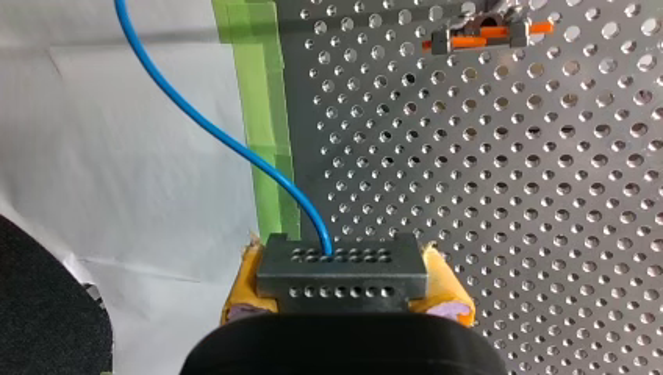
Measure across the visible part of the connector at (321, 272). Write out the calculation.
True size ≈ 4.1 cm
Opposite edges: (257, 272), (426, 272)
Size in pixels = 426 - 257 = 169 px
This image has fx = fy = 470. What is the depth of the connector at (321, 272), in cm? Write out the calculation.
Distance from the camera = focal length * true size / size in pixels = 470 * 4.1 / 169 = 11.4 cm
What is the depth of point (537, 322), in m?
0.372
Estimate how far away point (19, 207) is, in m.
0.560
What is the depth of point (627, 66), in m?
0.280
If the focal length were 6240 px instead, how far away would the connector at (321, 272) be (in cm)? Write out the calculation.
Distance from the camera = focal length * true size / size in pixels = 6240 * 4.1 / 169 = 151.4 cm
